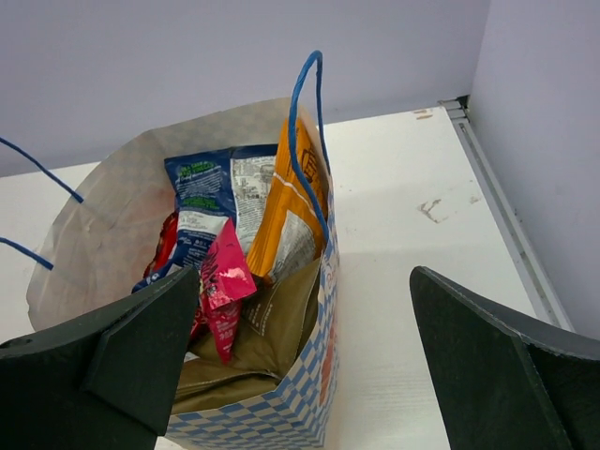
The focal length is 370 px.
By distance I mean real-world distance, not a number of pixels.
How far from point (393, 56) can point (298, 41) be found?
0.18 metres

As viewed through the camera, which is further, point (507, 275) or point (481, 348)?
point (507, 275)

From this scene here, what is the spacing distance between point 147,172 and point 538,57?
1.729 ft

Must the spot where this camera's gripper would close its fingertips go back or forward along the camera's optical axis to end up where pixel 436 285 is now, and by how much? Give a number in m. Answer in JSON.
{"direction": "back", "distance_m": 0.028}

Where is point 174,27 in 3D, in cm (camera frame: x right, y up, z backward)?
(-22.7, 34.7, -62.3)

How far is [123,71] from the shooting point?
2.227ft

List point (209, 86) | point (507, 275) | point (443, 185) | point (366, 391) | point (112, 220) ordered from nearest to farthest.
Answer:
point (112, 220) < point (366, 391) < point (507, 275) < point (443, 185) < point (209, 86)

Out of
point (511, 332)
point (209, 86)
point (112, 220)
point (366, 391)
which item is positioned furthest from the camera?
point (209, 86)

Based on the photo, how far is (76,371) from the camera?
0.233 ft

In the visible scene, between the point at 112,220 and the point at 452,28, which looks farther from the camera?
the point at 452,28

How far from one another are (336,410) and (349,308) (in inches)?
5.16

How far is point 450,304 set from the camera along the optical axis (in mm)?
109

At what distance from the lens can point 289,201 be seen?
0.32m

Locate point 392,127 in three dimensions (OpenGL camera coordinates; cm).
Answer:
(16.6, 20.3, -72.1)

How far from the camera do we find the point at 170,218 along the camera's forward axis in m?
0.37

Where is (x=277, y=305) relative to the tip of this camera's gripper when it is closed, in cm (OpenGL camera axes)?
(-2.2, -3.9, -13.1)

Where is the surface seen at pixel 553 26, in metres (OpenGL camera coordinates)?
(0.310, 0.257, -0.458)

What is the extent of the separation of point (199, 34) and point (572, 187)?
619mm

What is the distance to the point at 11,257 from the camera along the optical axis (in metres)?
0.68

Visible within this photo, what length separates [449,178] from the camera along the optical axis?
0.62 m

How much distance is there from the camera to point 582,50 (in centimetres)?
41.4

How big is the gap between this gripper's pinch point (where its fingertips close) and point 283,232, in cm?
15.7

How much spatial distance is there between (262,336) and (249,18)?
554 mm

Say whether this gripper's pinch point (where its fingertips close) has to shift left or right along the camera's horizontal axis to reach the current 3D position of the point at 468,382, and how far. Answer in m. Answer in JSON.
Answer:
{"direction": "right", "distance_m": 0.044}

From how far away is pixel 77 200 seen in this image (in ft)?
1.09

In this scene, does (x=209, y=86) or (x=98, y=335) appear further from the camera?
(x=209, y=86)

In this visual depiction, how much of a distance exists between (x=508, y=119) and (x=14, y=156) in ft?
3.31
